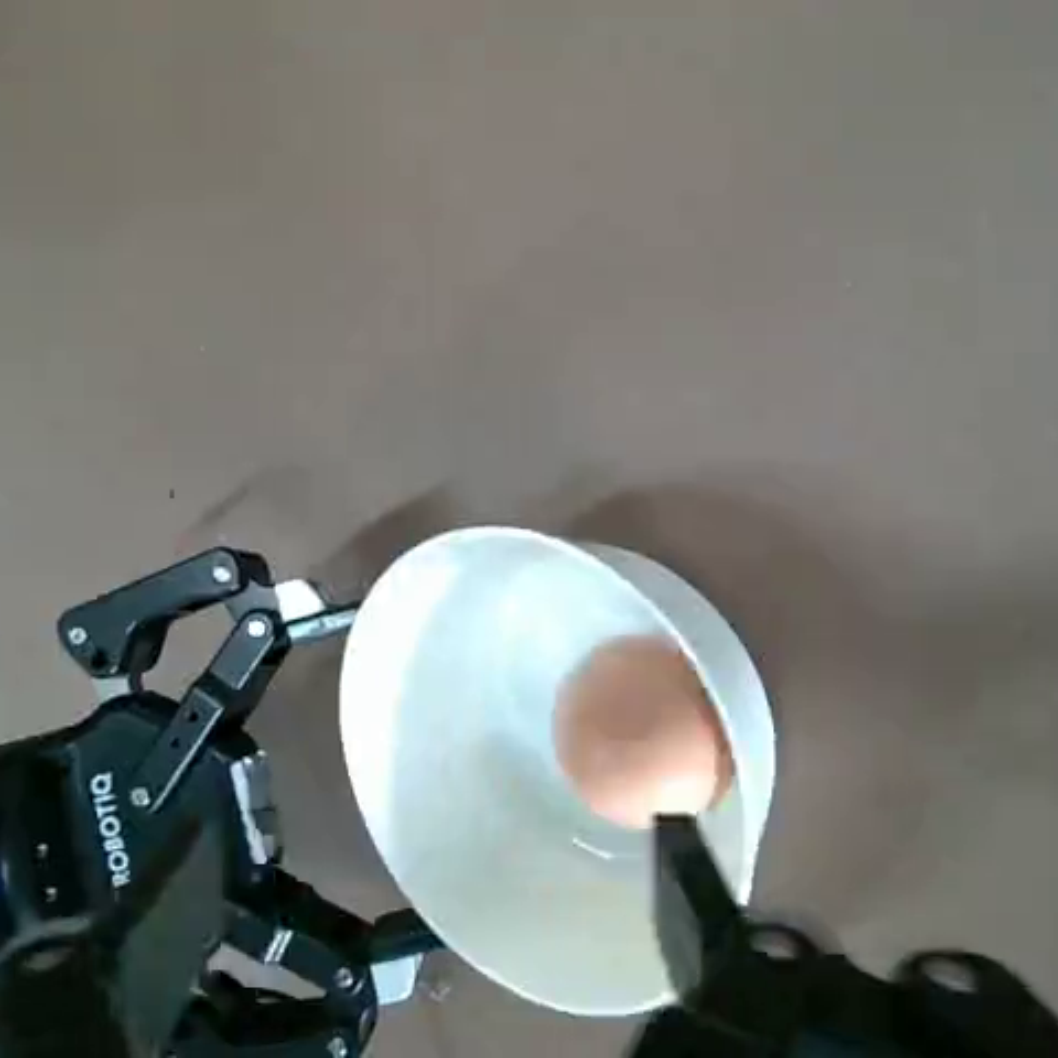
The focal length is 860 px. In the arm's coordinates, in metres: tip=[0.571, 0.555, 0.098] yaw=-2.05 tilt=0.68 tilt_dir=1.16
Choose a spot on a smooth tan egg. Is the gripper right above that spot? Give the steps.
Smooth tan egg: at (640, 739)
Spot straight below the gripper: (634, 717)
Error right in the picture ~ 0.002 m
Error up in the picture ~ -0.004 m
Picture right, in the arm's axes = (cos(yaw), sin(yaw)) = (cos(-2.05), sin(-2.05)) = (-0.461, -0.887)
Picture up, in the arm's axes = (-sin(yaw), cos(yaw)) = (0.887, -0.461)
Move = error right * picture right + error up * picture up = 0.002 * (-0.461, -0.887) + (-0.004) * (0.887, -0.461) = (-0.004, 0.000) m
New position = tip + move = (0.571, 0.555) + (-0.004, 0.000) = (0.567, 0.555) m
Distance to move = sqrt((-0.004)**2 + 0.000**2) = 0.004 m
Lined up (within 0.02 m)? 0.004 < 0.02, so yes
